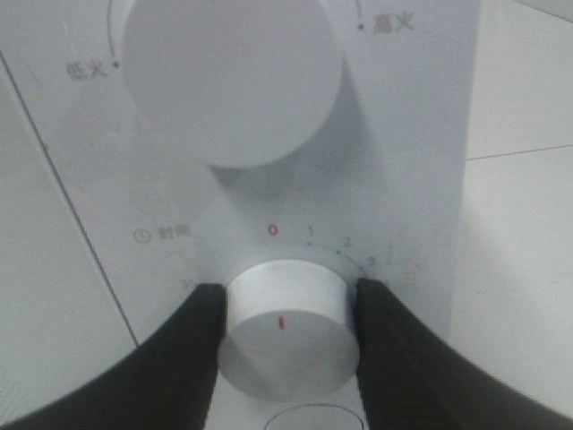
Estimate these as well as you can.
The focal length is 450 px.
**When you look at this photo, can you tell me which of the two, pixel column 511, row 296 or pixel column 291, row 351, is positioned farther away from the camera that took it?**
Pixel column 511, row 296

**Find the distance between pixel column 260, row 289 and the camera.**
10.9 cm

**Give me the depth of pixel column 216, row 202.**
10.4 cm

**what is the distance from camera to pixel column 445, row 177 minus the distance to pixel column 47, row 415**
4.5 cm

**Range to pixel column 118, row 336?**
12.9 cm

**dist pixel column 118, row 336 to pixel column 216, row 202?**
5.5 cm

